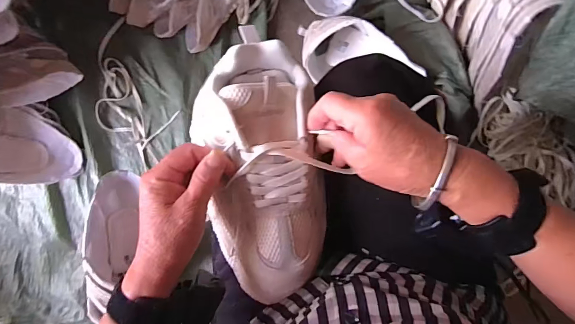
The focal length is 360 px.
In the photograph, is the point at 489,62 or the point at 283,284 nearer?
the point at 283,284

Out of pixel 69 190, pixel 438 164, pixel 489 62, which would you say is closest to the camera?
pixel 438 164

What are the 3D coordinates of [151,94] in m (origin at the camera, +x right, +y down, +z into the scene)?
(-0.301, -0.149, 0.791)

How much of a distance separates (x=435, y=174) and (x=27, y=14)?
35.75 inches

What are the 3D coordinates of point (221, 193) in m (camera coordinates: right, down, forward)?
(-0.066, 0.032, 0.357)

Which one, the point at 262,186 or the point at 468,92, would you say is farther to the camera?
the point at 468,92

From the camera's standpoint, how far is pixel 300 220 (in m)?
0.350

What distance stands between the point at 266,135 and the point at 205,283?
153 mm

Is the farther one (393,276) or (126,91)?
(126,91)

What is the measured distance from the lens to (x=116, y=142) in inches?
31.19

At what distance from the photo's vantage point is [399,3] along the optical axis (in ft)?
2.331

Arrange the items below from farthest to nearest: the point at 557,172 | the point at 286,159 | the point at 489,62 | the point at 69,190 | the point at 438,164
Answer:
1. the point at 69,190
2. the point at 557,172
3. the point at 489,62
4. the point at 286,159
5. the point at 438,164

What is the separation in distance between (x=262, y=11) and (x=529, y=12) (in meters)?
0.482

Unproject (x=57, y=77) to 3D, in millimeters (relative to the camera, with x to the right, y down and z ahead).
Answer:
(-451, -165, 705)

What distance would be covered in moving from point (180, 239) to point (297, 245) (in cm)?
11.2

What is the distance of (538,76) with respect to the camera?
0.546 meters

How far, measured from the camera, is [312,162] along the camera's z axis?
0.344m

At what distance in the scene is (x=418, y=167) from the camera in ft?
0.859

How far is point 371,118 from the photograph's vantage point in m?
0.264

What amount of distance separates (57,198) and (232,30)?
1.780 ft

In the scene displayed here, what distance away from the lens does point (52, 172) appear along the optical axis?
0.772 m

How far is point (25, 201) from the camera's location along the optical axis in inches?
31.79

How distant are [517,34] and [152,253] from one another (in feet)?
2.126
